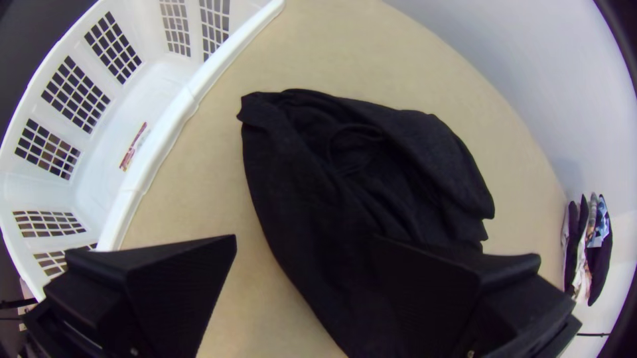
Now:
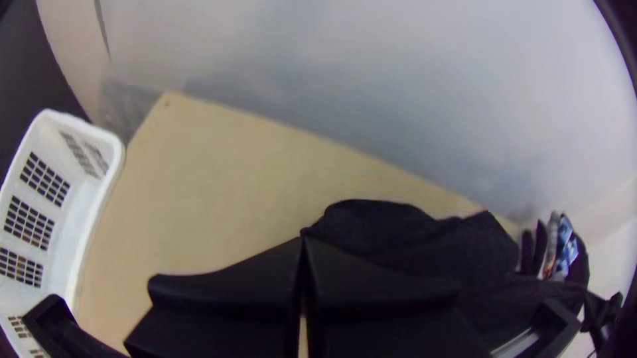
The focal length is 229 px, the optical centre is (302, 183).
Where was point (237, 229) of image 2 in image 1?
[417, 89]
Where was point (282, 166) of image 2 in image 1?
[439, 59]
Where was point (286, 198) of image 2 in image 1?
[447, 82]
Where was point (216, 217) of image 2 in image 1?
[398, 73]
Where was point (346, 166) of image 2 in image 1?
[478, 80]
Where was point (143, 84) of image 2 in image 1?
out of view
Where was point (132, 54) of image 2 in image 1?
out of view
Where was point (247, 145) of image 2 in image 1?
[411, 33]
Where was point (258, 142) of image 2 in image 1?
[418, 34]
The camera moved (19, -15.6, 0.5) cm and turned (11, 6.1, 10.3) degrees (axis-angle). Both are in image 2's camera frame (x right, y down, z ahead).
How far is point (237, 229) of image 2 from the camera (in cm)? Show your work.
Same point in image 1: (417, 89)
Lens distortion: too large to triangulate
Depth by eye ≈ 29.0 cm
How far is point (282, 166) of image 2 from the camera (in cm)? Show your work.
Same point in image 1: (439, 59)
Lens distortion: too large to triangulate
Depth by eye ≈ 34.3 cm
